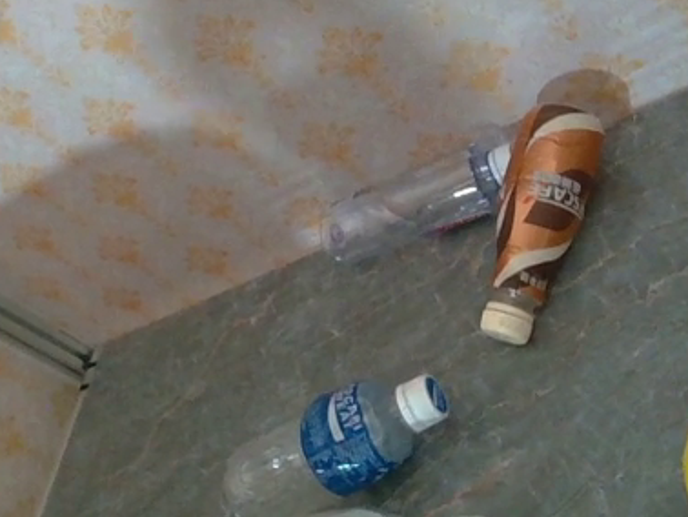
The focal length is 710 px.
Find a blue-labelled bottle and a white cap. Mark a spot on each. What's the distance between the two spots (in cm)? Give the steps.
Blue-labelled bottle: at (352, 435), depth ≈ 44.8 cm
White cap: at (421, 399), depth ≈ 44.4 cm
Difference in the image plane ≈ 5.0 cm
Depth difference = 44.8 - 44.4 = 0.4 cm
Straight-line distance = sqrt(difference in the image plane^2 + depth difference^2) = sqrt(5.0^2 + 0.4^2) = 5.0 cm
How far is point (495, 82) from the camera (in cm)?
53.8
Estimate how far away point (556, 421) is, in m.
0.42
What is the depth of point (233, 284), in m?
0.74
